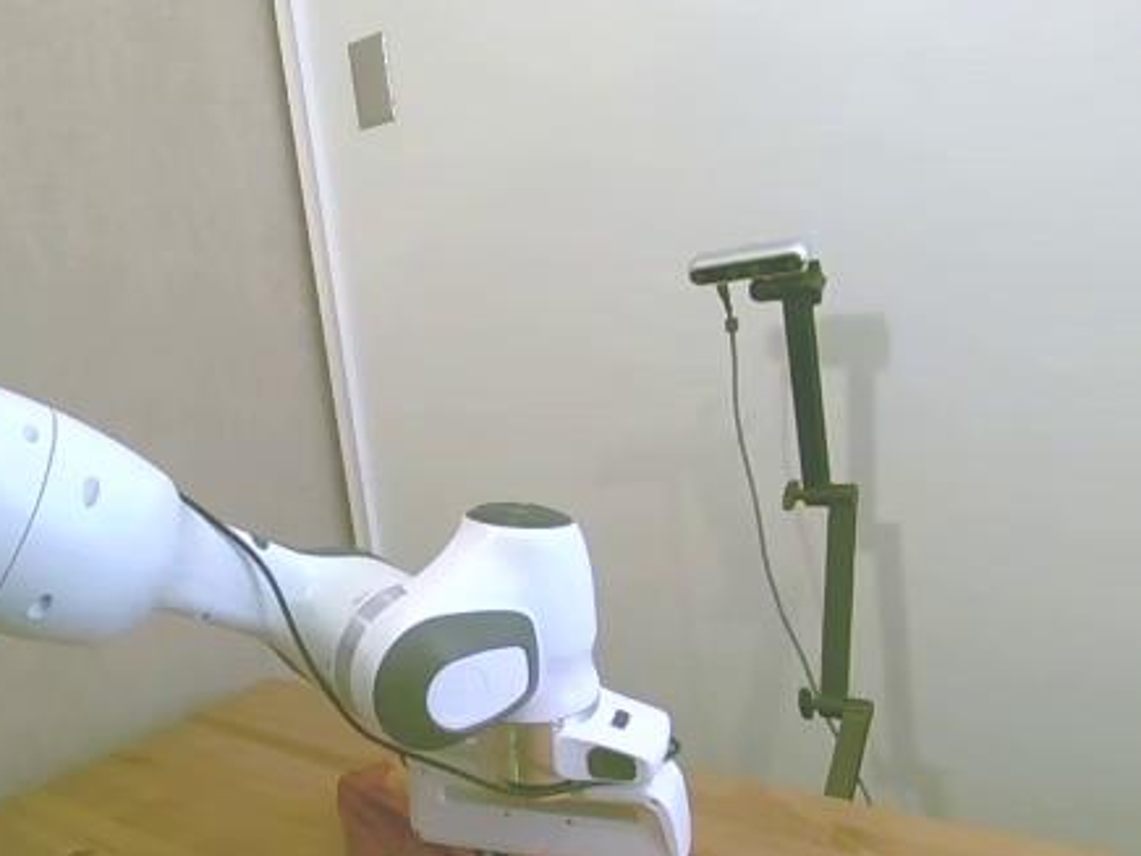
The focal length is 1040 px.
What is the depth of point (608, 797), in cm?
69.2
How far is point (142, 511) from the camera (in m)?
0.487
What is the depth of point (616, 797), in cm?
68.9
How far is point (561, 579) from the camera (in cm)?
63.8
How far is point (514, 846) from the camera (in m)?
0.736
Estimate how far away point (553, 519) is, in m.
0.639
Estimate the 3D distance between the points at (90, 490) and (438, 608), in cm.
21.7
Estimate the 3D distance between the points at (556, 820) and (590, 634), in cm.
14.2
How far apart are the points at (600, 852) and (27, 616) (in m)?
0.417
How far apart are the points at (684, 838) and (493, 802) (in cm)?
13.2
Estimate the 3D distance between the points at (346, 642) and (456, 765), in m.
0.156
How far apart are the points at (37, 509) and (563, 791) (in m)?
0.394
